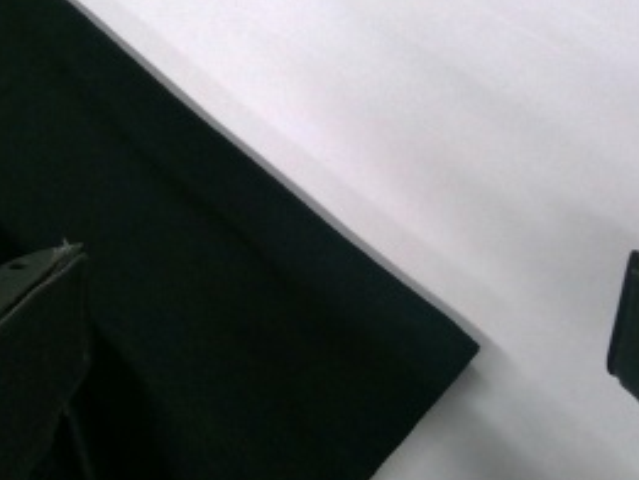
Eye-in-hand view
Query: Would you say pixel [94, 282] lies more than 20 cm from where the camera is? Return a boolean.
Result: False
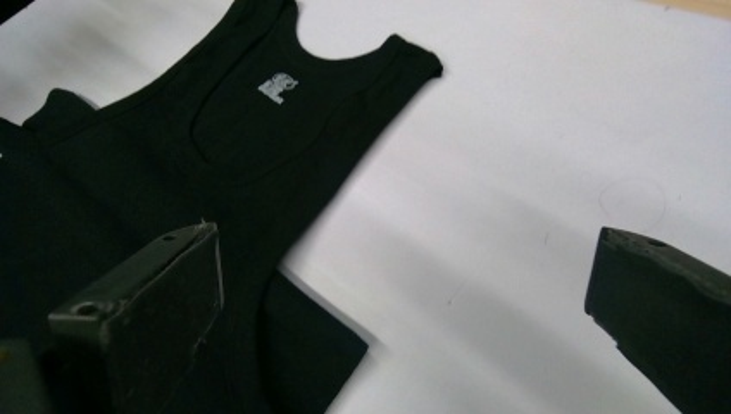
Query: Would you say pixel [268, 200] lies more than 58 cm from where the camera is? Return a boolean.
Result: False
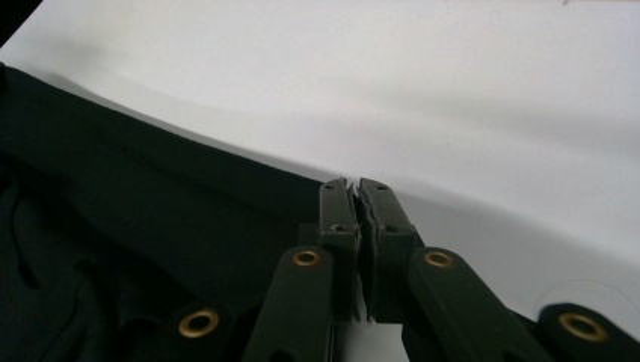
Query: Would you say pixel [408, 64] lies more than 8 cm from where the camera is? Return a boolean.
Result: True
